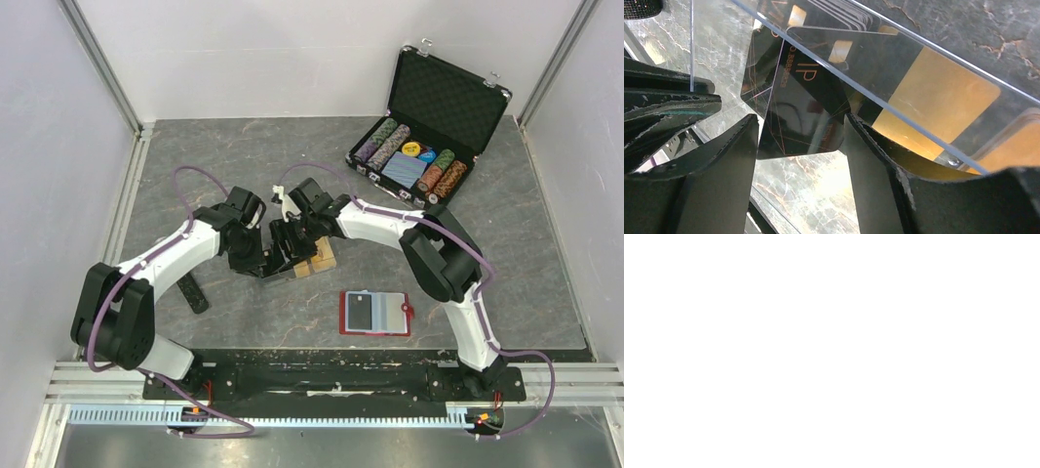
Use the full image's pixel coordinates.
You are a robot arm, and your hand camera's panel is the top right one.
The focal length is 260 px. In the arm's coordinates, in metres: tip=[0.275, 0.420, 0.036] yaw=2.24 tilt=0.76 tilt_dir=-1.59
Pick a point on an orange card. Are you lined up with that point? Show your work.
Orange card: pixel (1028, 145)
Spot straight below the gripper: (801, 118)
Gap right in the picture ~ 0.101 m
Gap up in the picture ~ 0.010 m (as if seen from straight overhead; perspective puts the point's pixel below the landing spot)
Picture right, in the arm's axes = (cos(yaw), sin(yaw)) = (cos(2.24), sin(2.24)) = (-0.620, 0.784)
Picture up, in the arm's axes = (-sin(yaw), cos(yaw)) = (-0.784, -0.620)
Move = gap right * picture right + gap up * picture up = 0.101 * (-0.620, 0.784) + 0.010 * (-0.784, -0.620) = (-0.070, 0.073) m
New position = tip + move = (0.275, 0.420) + (-0.070, 0.073) = (0.205, 0.493) m
Length of the move = sqrt((-0.070)**2 + 0.073**2) = 0.101 m
Lined up (within 0.02 m)? 0.101 >= 0.02, so no
